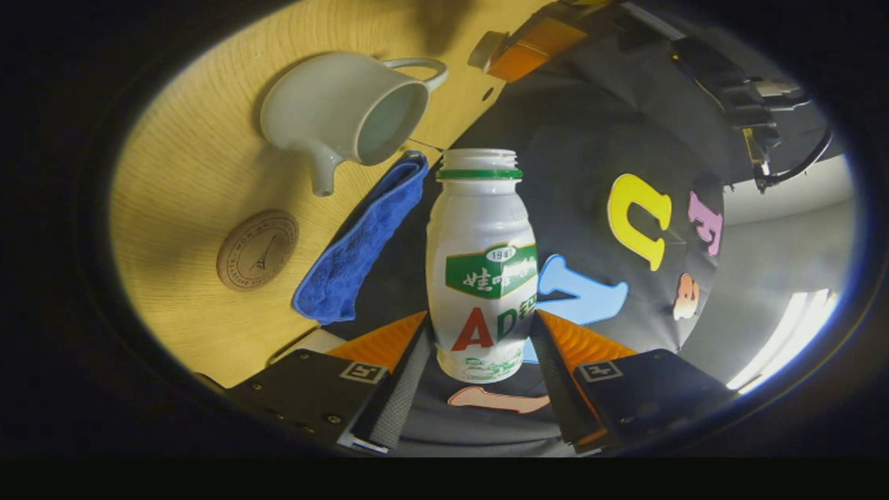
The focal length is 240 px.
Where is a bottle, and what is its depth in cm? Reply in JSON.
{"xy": [480, 235], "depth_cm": 10.1}
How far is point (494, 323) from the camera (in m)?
0.111
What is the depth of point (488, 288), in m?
0.104
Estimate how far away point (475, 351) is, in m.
0.117
